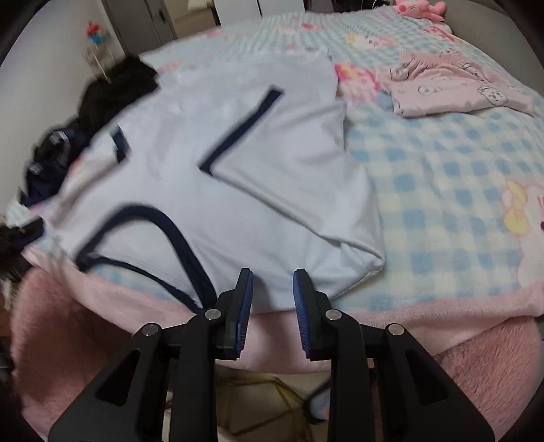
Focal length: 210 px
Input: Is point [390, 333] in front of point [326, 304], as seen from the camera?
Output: yes
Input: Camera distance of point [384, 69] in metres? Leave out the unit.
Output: 0.247
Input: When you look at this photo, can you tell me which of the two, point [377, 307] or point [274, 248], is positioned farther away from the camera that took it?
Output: point [274, 248]
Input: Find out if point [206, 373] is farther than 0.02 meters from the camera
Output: yes
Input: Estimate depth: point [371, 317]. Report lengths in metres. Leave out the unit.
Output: 0.100
